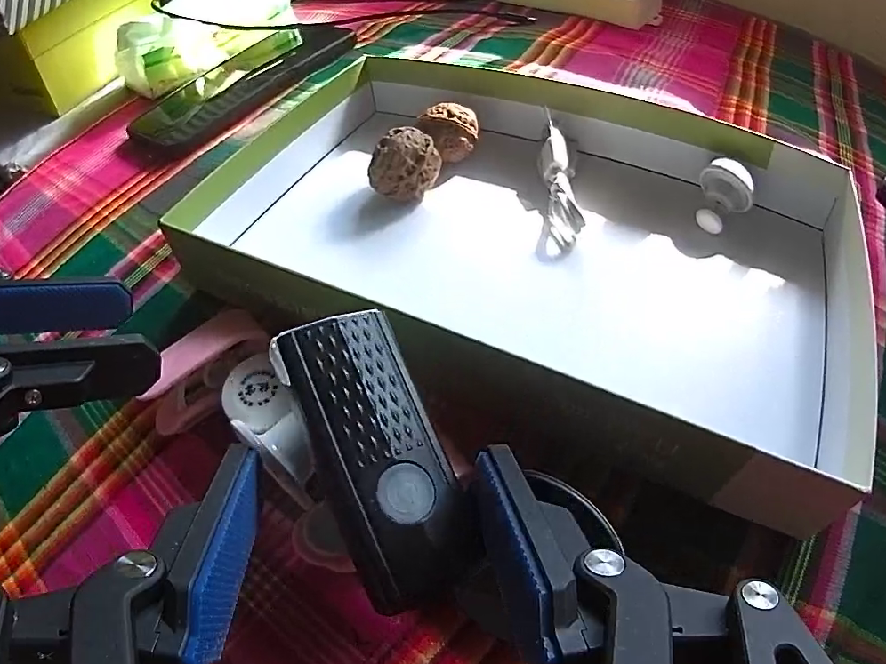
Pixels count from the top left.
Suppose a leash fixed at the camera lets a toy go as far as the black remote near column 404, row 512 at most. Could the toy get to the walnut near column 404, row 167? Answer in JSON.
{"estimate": "no"}
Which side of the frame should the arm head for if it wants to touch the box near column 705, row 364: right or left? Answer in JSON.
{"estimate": "right"}
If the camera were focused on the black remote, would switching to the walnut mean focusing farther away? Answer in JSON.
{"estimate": "yes"}
